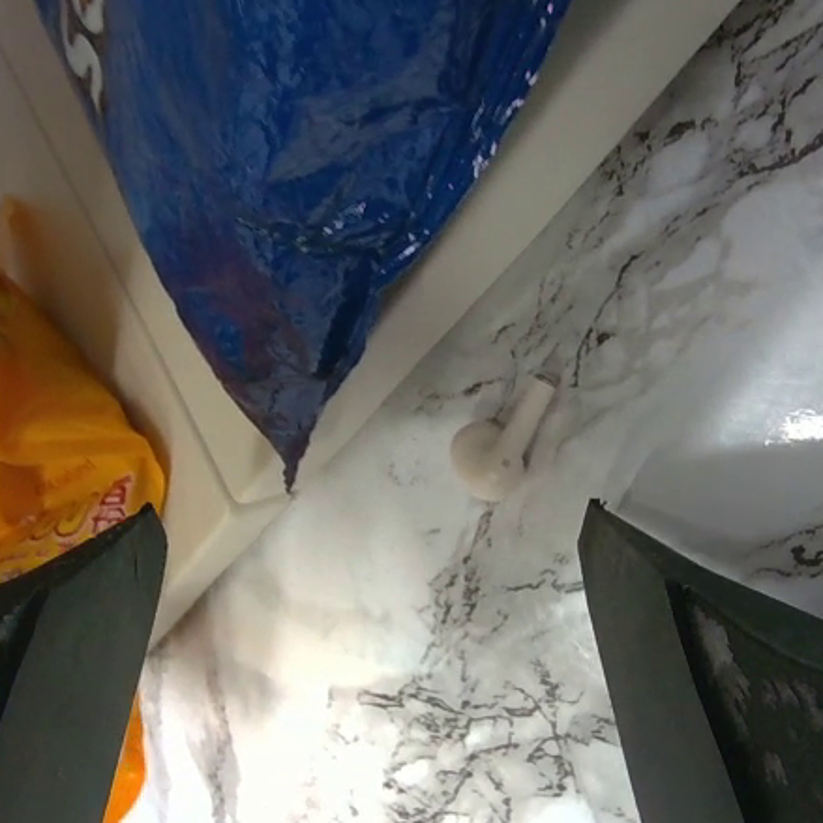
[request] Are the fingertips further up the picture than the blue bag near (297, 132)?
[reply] no
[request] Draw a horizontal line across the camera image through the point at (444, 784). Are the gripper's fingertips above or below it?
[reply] above
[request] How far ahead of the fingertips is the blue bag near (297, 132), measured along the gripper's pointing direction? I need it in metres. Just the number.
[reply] 0.012
